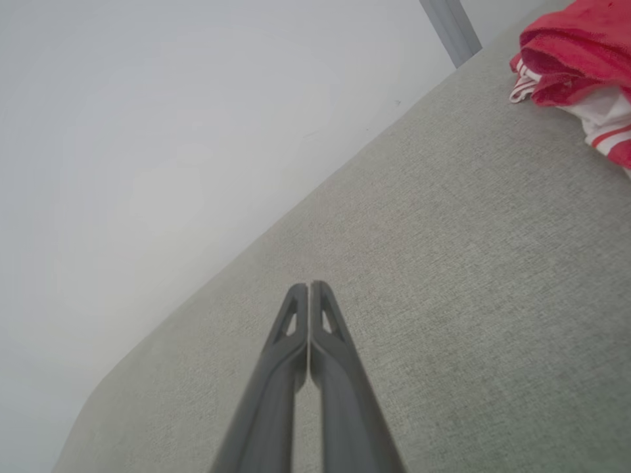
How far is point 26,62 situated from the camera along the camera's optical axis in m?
0.42

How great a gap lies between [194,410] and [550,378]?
0.28m

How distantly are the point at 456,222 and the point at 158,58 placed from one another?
1.596 feet

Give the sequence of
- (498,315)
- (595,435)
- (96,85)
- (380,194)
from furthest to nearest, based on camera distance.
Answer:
(96,85), (380,194), (498,315), (595,435)

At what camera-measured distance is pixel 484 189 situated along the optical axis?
0.736 ft

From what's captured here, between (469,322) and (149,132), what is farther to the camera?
(149,132)

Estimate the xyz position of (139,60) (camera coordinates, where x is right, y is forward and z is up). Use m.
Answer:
(-0.259, 0.462, 0.260)

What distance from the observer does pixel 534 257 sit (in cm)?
17.5

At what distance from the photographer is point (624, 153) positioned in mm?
161

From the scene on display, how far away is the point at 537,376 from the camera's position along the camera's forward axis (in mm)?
145

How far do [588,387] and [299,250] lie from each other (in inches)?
9.74

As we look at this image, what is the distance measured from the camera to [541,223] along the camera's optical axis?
18.3 centimetres

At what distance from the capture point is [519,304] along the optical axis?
0.546 feet

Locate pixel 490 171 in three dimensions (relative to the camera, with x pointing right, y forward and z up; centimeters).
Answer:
(12.2, 23.1, 4.5)

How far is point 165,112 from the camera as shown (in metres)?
0.50

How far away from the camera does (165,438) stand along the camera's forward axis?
0.30 metres

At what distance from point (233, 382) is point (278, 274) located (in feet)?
0.36

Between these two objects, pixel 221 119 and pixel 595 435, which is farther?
pixel 221 119

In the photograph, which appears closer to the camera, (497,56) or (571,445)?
(571,445)

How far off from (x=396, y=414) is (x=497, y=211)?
0.14 meters

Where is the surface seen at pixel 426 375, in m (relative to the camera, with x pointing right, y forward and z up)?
(0.059, 0.175, -0.074)

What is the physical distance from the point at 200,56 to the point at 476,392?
545mm

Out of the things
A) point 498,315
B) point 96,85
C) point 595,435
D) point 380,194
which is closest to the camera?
point 595,435
